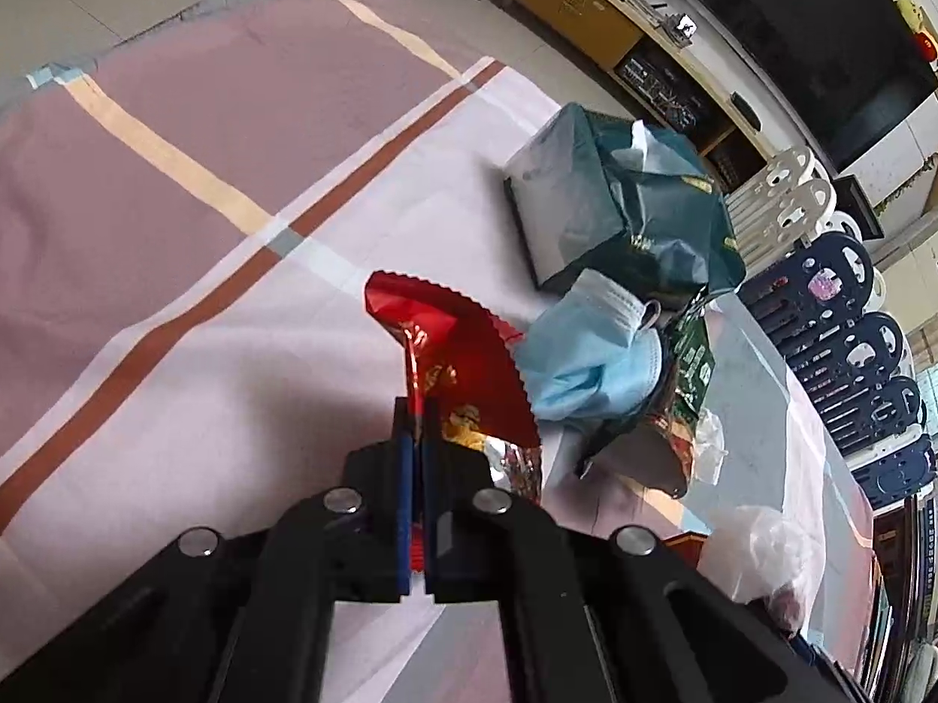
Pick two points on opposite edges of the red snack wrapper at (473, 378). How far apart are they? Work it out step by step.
Real size ~ 3.0 cm
Edge pixels: (409, 406), (513, 361)
Size in the image = sqrt((513 - 409)**2 + (406 - 361)**2) = 113 px
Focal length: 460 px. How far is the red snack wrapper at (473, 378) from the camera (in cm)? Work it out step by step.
Distance from the camera = focal length * real size / size in the image = 460 * 3.0 / 113 = 12.2 cm
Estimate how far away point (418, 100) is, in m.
0.273
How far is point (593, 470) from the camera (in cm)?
19.6
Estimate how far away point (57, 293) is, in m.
0.129
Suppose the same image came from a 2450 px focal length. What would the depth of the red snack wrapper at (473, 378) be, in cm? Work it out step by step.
Distance from the camera = focal length * real size / size in the image = 2450 * 3.0 / 113 = 65.0 cm
